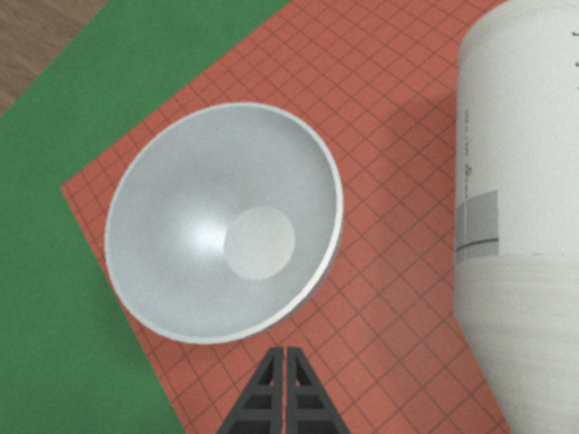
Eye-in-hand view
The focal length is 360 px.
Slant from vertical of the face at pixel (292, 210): 52°
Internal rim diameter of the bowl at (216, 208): 100mm
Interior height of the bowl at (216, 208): 54mm
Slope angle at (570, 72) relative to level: 1°
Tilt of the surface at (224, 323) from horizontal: 63°
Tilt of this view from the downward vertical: 24°
